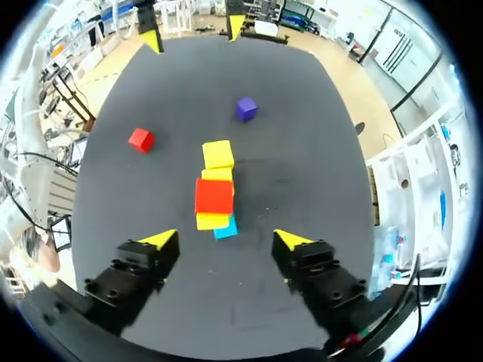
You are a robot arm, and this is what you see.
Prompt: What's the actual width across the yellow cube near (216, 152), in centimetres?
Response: Approximately 3.1 cm.

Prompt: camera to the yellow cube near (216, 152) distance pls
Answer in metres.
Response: About 0.170 m from the camera.

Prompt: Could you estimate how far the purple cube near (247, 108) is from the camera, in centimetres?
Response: The purple cube near (247, 108) sits about 26.7 cm away.

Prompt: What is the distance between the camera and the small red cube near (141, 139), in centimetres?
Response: Its depth is about 23.2 cm.

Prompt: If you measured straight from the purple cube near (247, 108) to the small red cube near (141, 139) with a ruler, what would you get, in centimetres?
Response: I'd say 19.1 cm.

